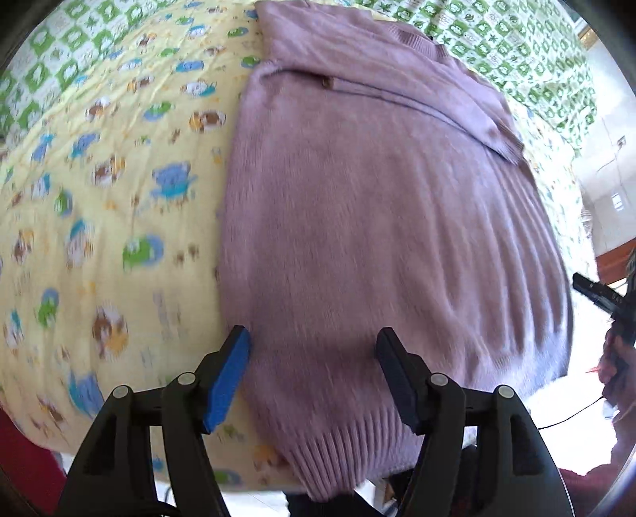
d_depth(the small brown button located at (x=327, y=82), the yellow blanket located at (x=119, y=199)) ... 75 millimetres
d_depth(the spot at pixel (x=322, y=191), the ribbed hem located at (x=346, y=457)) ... 54 millimetres
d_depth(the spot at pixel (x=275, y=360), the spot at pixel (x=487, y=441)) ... 78 millimetres
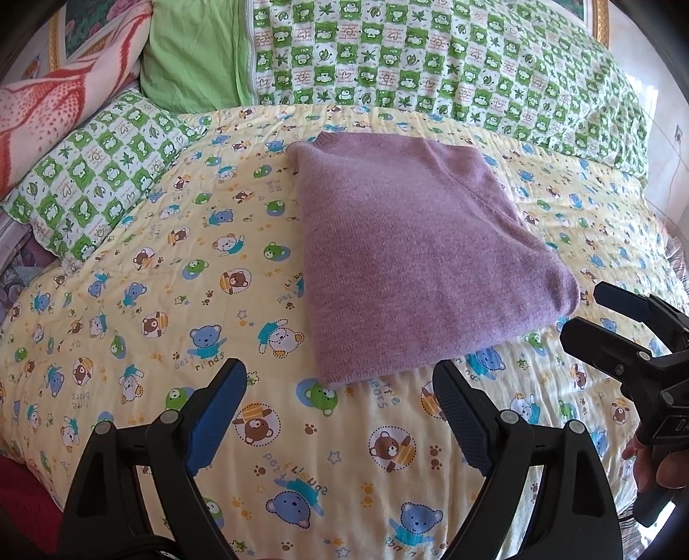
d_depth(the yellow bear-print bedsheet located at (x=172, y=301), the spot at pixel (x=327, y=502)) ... 94 millimetres
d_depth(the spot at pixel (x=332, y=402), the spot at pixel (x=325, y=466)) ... 30 millimetres
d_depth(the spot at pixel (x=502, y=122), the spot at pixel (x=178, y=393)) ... 238 millimetres
